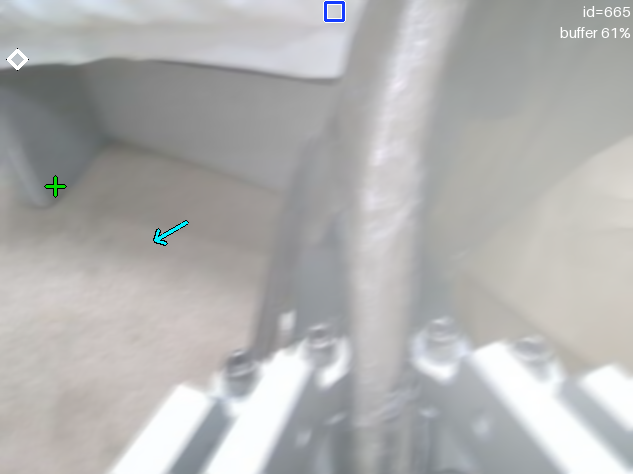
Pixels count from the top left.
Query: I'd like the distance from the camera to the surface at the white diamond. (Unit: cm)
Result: 47.8 cm
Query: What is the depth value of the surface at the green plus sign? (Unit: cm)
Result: 63.4 cm
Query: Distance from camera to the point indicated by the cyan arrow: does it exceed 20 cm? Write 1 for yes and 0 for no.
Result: 1
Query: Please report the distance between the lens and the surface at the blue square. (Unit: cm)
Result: 28.7 cm
